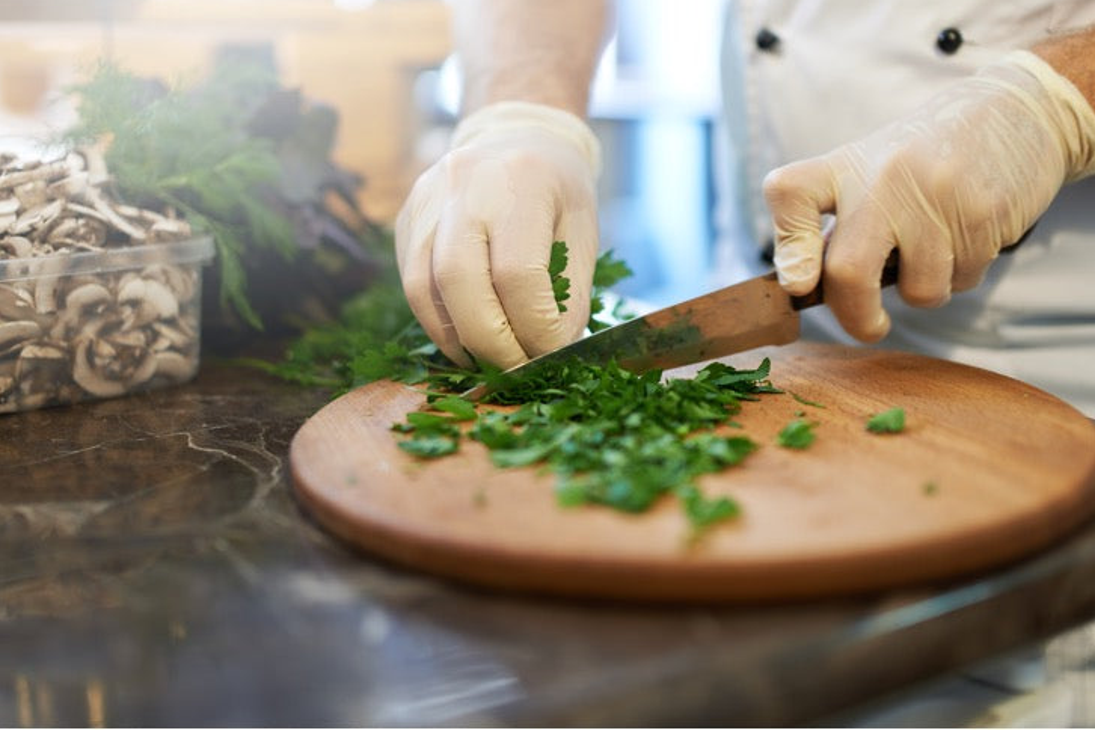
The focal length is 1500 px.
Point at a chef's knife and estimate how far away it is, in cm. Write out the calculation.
Location: (697, 328)
Edge pixels: (510, 373), (896, 279)
Apparent size = √((896 - 510)² + (373 - 279)²) = 397 px
Physical size ≈ 19.1 cm
Distance from the camera = focal length · physical size / apparent size = 1500 · 19.1 / 397 = 72.2 cm
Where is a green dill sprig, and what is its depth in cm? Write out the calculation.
Location: (195, 162)
Edge pixels: (104, 62), (285, 258)
Apparent size = √((285 - 104)² + (258 - 62)²) = 267 px
Physical size ≈ 14.4 cm
Distance from the camera = focal length · physical size / apparent size = 1500 · 14.4 / 267 = 80.9 cm
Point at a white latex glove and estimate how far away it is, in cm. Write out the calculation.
Location: (934, 190)
Edge pixels: (780, 281), (1085, 100)
Apparent size = √((1085 - 780)² + (281 - 100)²) = 355 px
Physical size ≈ 17.2 cm
Distance from the camera = focal length · physical size / apparent size = 1500 · 17.2 / 355 = 72.7 cm
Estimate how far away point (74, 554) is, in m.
0.57
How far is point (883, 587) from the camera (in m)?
0.52
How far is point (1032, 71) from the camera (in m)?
0.74
